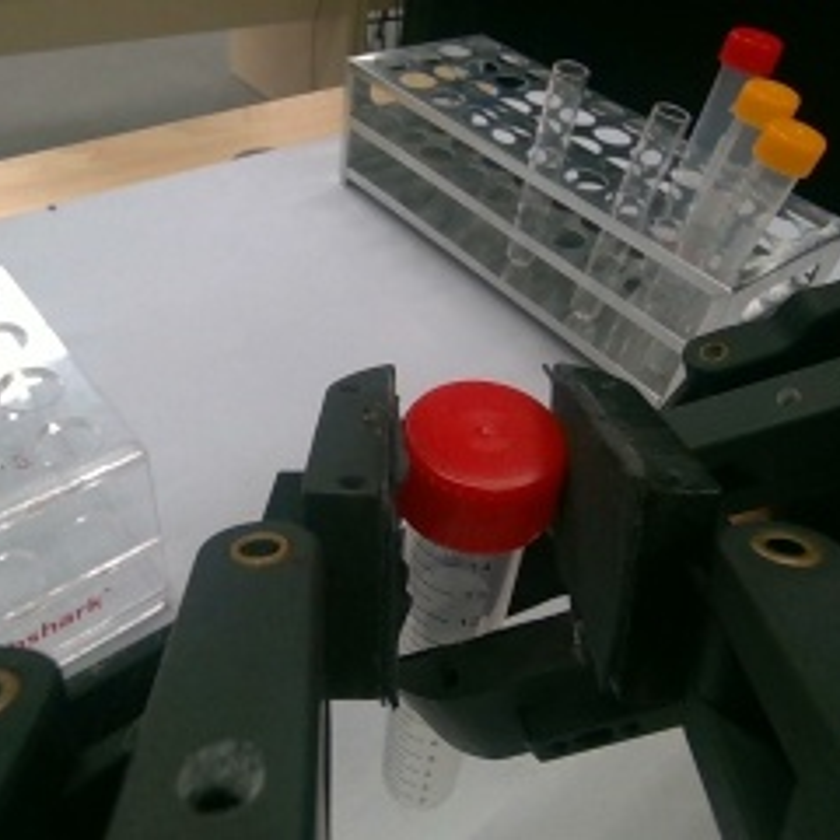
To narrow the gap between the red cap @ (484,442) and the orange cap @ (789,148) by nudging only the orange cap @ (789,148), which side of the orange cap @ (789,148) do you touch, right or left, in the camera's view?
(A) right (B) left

(A)

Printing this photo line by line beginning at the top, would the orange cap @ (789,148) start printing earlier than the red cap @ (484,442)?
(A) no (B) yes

(B)

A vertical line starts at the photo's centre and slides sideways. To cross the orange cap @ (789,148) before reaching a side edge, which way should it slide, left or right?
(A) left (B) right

(B)

